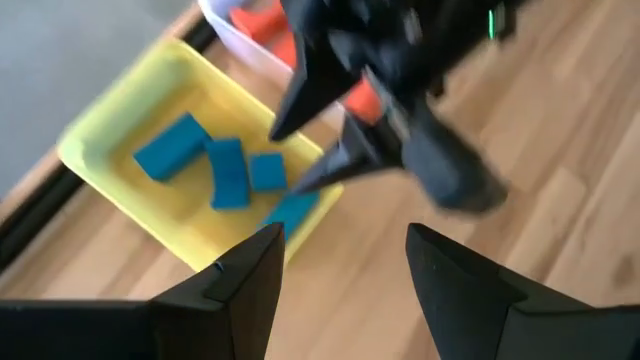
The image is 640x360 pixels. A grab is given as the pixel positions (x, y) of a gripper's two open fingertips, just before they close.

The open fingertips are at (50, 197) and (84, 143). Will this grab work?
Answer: No

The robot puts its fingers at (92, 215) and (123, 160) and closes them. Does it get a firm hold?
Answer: Yes

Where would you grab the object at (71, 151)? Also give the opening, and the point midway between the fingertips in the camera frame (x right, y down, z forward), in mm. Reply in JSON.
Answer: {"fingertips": [[68, 196], [131, 166]], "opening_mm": 53, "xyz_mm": [-180, -1, 260]}

